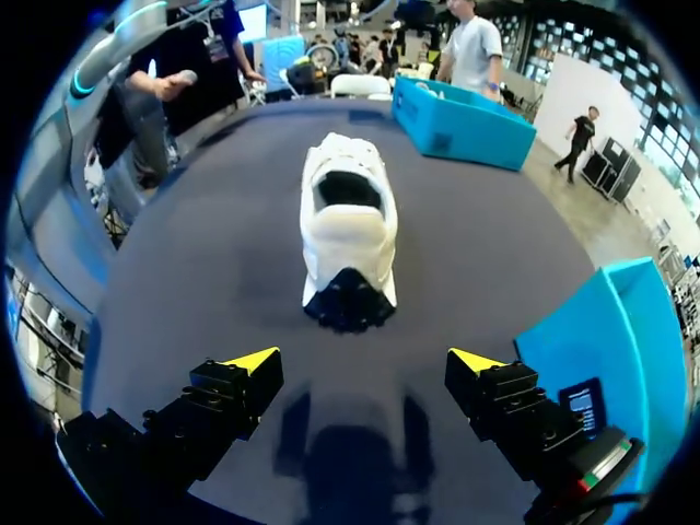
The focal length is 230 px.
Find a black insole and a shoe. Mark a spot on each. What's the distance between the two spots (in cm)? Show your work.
Black insole: at (341, 186), depth ≈ 18.4 cm
Shoe: at (348, 221), depth ≈ 14.5 cm
Offset across the image ≈ 4.0 cm
Depth offset = 18.4 - 14.5 = 3.9 cm
Distance = √(offset across the image² + depth offset²) = √(4.0² + 3.9²) = 5.6 cm
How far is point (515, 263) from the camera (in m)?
0.289
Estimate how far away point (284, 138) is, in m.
0.481
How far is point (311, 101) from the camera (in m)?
0.735
